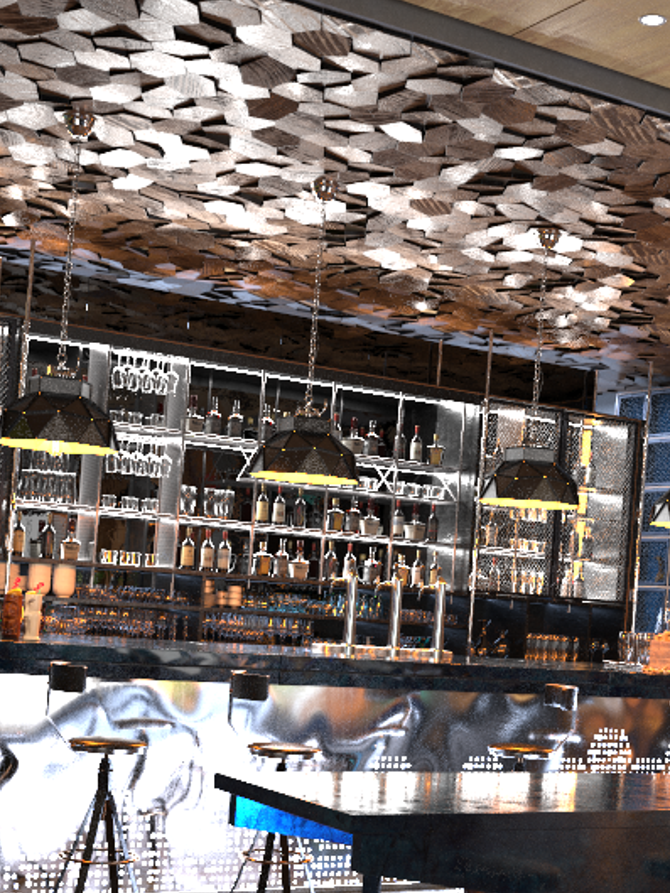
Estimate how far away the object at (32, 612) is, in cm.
671.8
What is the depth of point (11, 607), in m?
6.757
